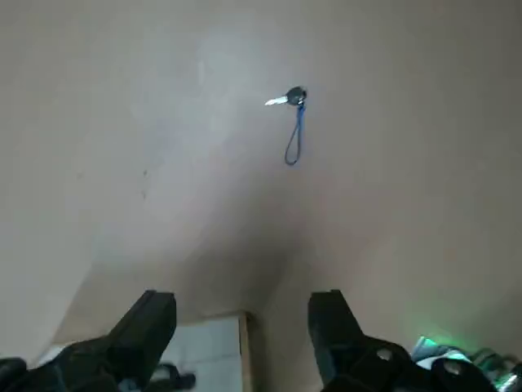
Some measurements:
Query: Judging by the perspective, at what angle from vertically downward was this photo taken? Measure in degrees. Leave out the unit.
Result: 12
